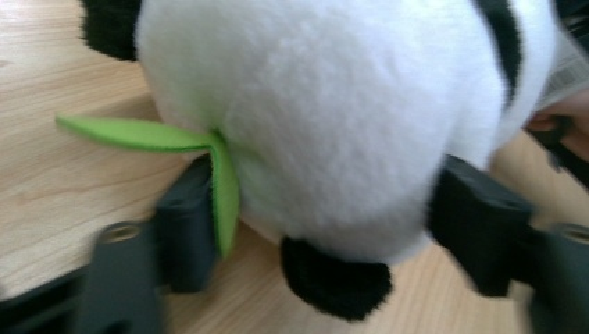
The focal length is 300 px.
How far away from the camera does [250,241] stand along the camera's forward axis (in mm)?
131

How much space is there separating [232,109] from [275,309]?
84 millimetres

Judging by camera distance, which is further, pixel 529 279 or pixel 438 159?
pixel 438 159

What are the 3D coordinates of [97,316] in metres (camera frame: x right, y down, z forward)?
(-0.030, 0.023, 0.046)

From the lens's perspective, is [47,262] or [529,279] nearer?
[529,279]

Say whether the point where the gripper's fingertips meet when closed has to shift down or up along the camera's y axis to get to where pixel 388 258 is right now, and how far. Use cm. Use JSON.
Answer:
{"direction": "down", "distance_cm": 2.5}

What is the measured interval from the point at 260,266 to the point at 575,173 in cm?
54.8

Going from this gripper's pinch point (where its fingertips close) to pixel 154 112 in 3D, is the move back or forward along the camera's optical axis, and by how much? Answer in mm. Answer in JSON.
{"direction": "forward", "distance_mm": 31}

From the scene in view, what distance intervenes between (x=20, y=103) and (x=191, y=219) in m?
0.102

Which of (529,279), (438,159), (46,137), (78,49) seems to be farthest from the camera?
(78,49)

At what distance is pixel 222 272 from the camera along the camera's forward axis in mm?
118

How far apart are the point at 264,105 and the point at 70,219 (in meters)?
0.082

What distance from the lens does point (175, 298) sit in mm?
105

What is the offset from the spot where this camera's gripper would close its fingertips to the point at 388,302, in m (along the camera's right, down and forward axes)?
(0.037, 0.065, 0.038)

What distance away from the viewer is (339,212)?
0.080 metres

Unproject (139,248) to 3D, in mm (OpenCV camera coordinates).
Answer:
(-31, 16, 61)

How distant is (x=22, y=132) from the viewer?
10.9 centimetres

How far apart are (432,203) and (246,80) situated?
2.36 inches

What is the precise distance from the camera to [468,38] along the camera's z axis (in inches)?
3.47

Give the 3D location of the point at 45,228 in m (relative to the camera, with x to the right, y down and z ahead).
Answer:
(-0.081, 0.020, 0.097)

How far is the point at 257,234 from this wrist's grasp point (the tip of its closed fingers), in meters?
0.045

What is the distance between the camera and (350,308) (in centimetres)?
8.0

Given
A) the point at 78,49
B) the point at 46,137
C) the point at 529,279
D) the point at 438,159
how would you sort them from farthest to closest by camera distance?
the point at 78,49, the point at 46,137, the point at 438,159, the point at 529,279

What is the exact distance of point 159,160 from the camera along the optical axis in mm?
130

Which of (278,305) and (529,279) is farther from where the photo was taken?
(278,305)

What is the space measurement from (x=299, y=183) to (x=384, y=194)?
22 millimetres

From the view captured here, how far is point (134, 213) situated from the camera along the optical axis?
11.3cm
